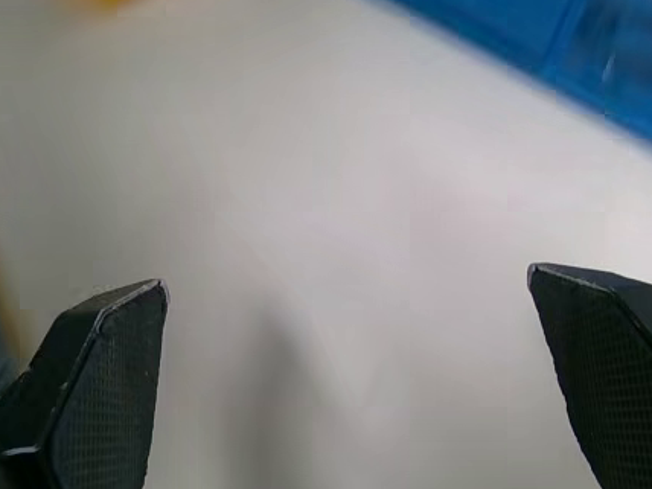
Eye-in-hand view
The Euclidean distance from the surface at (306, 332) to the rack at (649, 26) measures 14.7 cm.
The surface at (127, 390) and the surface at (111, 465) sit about 1.1 cm from each other.
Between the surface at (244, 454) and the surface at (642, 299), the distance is 9.7 cm.
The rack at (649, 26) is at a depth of 19.9 cm.
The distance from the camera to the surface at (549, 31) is 21.8 cm.
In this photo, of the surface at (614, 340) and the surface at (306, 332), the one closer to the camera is the surface at (614, 340).
